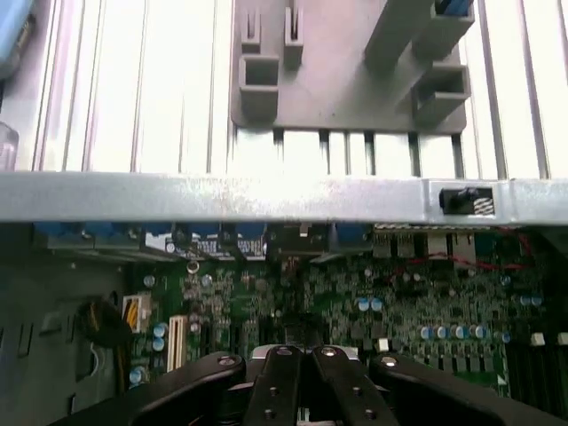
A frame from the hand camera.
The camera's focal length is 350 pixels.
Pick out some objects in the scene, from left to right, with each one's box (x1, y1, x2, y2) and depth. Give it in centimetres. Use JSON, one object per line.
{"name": "blue plastic object", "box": [34, 222, 77, 237], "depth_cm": 14.2}
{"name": "blue plastic object", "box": [84, 222, 121, 238], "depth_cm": 14.3}
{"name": "green circuit board", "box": [131, 254, 545, 396], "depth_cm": 26.0}
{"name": "blue plastic object", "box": [143, 223, 172, 236], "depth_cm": 14.4}
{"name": "blue plastic object", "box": [188, 223, 220, 240], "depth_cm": 14.6}
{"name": "blue plastic object", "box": [236, 223, 265, 241], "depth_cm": 14.7}
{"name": "gray plastic fixture", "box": [239, 54, 280, 122], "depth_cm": 27.1}
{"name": "gray plastic fixture", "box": [241, 9, 262, 54], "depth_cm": 28.9}
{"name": "gray plastic fixture", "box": [284, 7, 304, 69], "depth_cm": 28.9}
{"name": "blue plastic object", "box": [336, 223, 366, 244], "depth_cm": 15.0}
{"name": "blue plastic object", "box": [358, 297, 370, 312], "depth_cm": 25.1}
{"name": "blue plastic object", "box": [370, 297, 383, 312], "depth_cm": 25.1}
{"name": "gray plastic fixture", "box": [412, 5, 475, 60], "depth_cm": 29.3}
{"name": "gray plastic fixture", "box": [413, 62, 470, 128], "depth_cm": 28.1}
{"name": "blue plastic object", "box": [420, 327, 434, 340], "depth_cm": 24.8}
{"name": "blue plastic object", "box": [436, 327, 448, 339], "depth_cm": 25.0}

